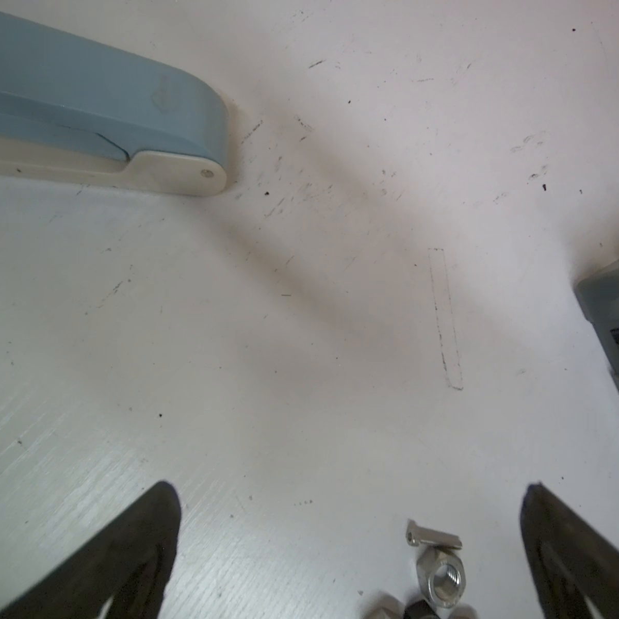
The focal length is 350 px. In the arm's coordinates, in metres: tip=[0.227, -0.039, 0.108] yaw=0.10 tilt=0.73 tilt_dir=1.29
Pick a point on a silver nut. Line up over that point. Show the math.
Silver nut: at (440, 566)
Where the gripper would land: (288, 446)
Offset right in the image ≈ 0.083 m
Offset up in the image ≈ -0.061 m
Image right, in the arm's axes = (cos(yaw), sin(yaw)) = (cos(0.10), sin(0.10)) = (0.995, 0.100)
Image up, in the arm's axes = (-sin(yaw), cos(yaw)) = (-0.100, 0.995)
Move = offset right × image right + offset up × image up = 0.083 × (0.995, 0.100) + (-0.061) × (-0.100, 0.995) = (0.089, -0.052) m
New position = tip + move = (0.227, -0.039) + (0.089, -0.052) = (0.316, -0.091) m
Distance to move = √(0.089² + (-0.052)²) = 0.103 m
Lined up to begin with (within 0.02 m)? 0.103 ≥ 0.02, so no
